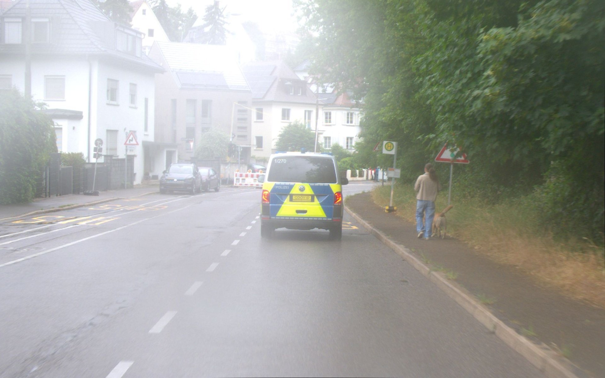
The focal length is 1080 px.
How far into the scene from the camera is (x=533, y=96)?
1343cm

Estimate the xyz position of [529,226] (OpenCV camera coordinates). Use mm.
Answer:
(4418, 796, 20826)

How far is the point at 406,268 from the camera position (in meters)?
17.6

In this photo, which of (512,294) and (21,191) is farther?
(21,191)

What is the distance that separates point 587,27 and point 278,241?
11.2 meters

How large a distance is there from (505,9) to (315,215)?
7044 millimetres

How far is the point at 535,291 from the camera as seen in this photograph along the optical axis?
13.0 metres

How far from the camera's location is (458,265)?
16709 mm

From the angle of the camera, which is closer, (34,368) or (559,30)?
(34,368)

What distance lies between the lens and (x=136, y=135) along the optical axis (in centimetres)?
5807

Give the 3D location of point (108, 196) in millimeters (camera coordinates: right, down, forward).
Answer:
(-8048, 472, 45273)

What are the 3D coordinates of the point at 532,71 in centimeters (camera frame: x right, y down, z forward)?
(273, -132, 1271)

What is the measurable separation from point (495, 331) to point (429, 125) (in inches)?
1010

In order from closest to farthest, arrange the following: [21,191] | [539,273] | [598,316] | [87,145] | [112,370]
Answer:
[112,370], [598,316], [539,273], [21,191], [87,145]

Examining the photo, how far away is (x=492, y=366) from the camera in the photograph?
8.63m

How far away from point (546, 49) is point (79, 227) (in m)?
16.6

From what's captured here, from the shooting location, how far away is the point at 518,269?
52.9ft

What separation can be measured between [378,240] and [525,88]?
448 inches

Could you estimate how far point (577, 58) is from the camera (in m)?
14.0

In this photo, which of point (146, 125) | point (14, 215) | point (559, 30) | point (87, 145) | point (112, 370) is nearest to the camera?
point (112, 370)

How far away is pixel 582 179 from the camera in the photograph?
1963 centimetres

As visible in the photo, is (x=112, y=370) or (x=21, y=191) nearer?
(x=112, y=370)

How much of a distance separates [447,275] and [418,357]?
19.7 feet
